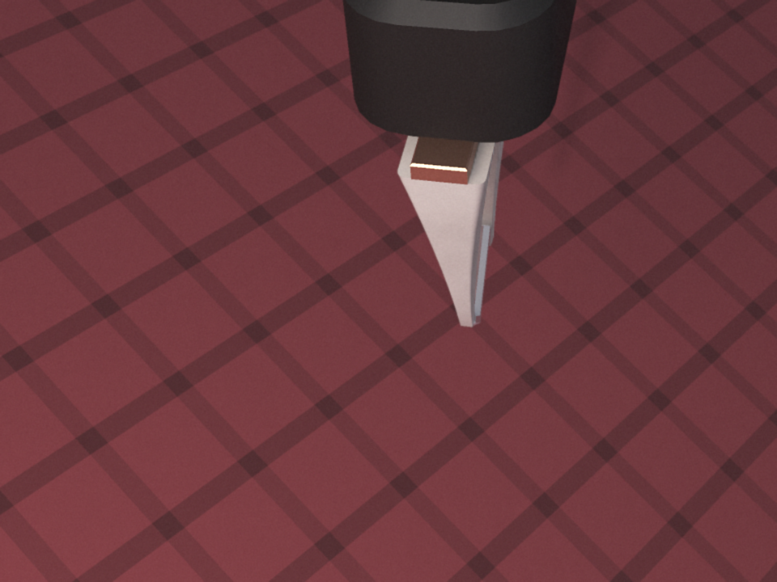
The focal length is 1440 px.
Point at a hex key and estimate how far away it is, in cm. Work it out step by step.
Position in the image: (481, 271)
Edge pixels: (475, 324), (486, 225)
Span in pixels = sqrt((486 - 475)**2 + (324 - 225)**2) = 100 px
Physical span ~ 3.5 cm
Depth = focal length * physical span / span in pixels = 1440 * 3.5 / 100 = 50.4 cm
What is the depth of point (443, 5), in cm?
36.0
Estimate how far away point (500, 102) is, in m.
0.376
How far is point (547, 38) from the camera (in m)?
0.370
